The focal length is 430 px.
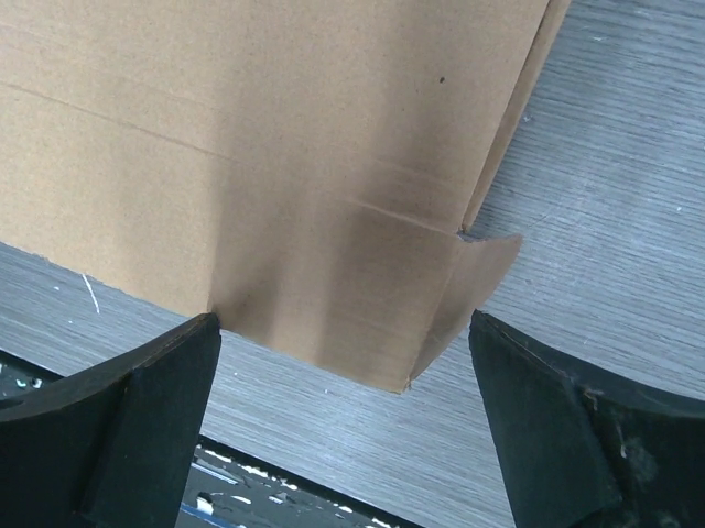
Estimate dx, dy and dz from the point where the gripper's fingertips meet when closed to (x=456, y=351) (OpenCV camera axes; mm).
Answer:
(57, 23, 66)

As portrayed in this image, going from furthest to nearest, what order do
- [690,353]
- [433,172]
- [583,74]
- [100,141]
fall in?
1. [690,353]
2. [583,74]
3. [100,141]
4. [433,172]

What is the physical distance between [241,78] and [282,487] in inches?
9.85

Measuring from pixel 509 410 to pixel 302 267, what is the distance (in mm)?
70

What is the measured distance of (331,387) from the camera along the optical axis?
0.241 m

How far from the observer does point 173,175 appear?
135 millimetres

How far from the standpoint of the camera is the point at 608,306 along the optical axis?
19.0cm

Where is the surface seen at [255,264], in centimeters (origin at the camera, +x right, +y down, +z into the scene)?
(-2.9, -0.1, 13.6)

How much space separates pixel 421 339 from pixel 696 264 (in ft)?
0.428

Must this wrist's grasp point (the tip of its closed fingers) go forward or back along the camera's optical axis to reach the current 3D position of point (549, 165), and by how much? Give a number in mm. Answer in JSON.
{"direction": "forward", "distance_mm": 27}

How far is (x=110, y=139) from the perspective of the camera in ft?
0.450

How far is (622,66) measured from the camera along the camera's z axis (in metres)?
0.159

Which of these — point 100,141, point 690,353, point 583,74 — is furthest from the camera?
point 690,353

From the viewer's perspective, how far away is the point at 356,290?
0.130m

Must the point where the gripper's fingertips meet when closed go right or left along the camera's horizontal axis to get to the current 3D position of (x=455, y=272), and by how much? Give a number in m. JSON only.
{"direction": "right", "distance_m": 0.033}

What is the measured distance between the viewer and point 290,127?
0.395ft

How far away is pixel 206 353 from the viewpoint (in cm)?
13.7

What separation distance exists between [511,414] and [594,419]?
3.9 centimetres

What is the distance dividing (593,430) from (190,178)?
122mm

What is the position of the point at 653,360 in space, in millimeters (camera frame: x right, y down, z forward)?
(138, 41, 193)

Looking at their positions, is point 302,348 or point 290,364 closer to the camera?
point 302,348

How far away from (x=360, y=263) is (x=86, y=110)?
100 mm

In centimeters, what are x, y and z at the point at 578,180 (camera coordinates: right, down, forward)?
(9.5, -3.6, 17.5)

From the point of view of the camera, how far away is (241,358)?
249 mm

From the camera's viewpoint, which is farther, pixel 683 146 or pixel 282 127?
pixel 683 146

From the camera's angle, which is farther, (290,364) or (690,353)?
(290,364)

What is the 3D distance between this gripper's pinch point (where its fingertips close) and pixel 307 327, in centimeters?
1.5
